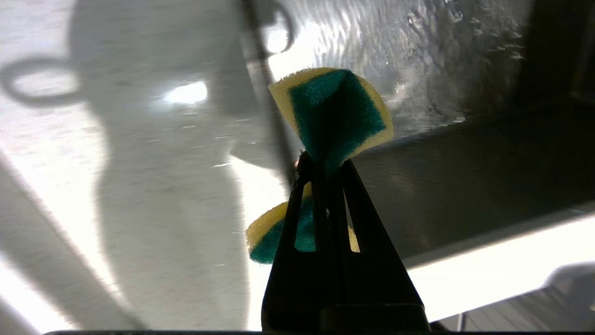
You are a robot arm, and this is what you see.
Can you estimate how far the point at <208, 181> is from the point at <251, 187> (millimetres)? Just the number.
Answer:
62
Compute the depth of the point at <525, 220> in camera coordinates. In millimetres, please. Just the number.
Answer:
326
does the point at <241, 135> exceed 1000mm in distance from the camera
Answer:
No
